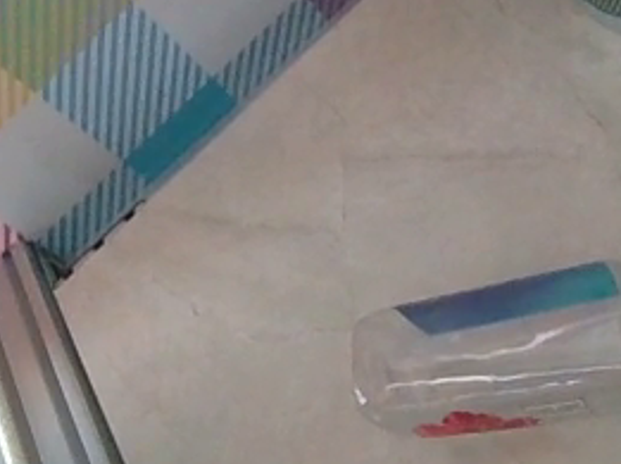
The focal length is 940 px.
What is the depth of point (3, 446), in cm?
56.8
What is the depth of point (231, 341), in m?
0.514
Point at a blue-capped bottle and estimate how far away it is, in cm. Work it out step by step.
Location: (546, 339)
Edge pixels: (546, 271), (576, 411)
Apparent size = sqrt((576 - 546)^2 + (411 - 271)^2) = 143 px
Physical size ≈ 5.6 cm
Depth = focal length * physical size / apparent size = 940 * 5.6 / 143 = 36.8 cm
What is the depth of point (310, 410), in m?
0.465
